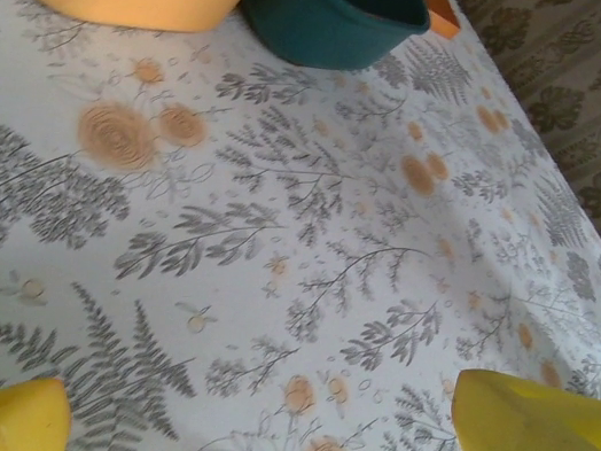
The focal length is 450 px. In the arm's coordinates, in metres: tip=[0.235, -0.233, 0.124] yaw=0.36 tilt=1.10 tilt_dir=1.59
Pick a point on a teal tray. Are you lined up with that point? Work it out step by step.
Teal tray: at (337, 21)
Going straight down, the gripper lands at: (108, 446)
Error right in the image ~ 0.091 m
Error up in the image ~ 0.253 m
Image right, in the arm's axes = (cos(yaw), sin(yaw)) = (cos(0.36), sin(0.36)) = (0.936, 0.352)
Image up, in the arm's axes = (-sin(yaw), cos(yaw)) = (-0.352, 0.936)
Move = error right * image right + error up * image up = 0.091 * (0.936, 0.352) + 0.253 * (-0.352, 0.936) = (-0.004, 0.269) m
Goal = tip + move = (0.235, -0.233) + (-0.004, 0.269) = (0.231, 0.036) m
Distance to move = sqrt((-0.004)**2 + 0.269**2) = 0.269 m
Lined up (within 0.02 m)? 0.269 >= 0.02, so no
